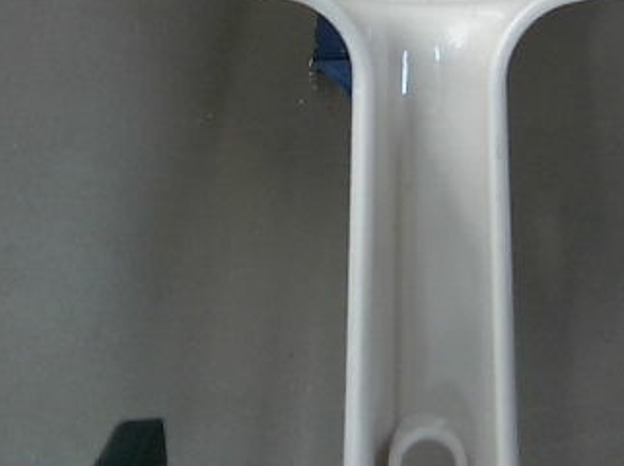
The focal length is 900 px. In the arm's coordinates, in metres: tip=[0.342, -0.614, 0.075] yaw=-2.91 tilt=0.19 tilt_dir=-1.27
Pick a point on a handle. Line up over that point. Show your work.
Handle: at (430, 375)
Spot straight below the gripper: (423, 422)
Gap right in the picture ≈ 0.002 m
Gap up in the picture ≈ 0.009 m
Picture right, in the arm's axes = (cos(yaw), sin(yaw)) = (cos(-2.91), sin(-2.91)) = (-0.973, -0.230)
Picture up, in the arm's axes = (-sin(yaw), cos(yaw)) = (0.230, -0.973)
Move = gap right · picture right + gap up · picture up = 0.002 · (-0.973, -0.230) + 0.009 · (0.230, -0.973) = (0.000, -0.009) m
Target = tip + move = (0.342, -0.614) + (0.000, -0.009) = (0.342, -0.623) m
Distance to move = √(0.000² + (-0.009)²) = 0.009 m
Lined up before the move (within 0.02 m)? 0.009 < 0.02, so yes
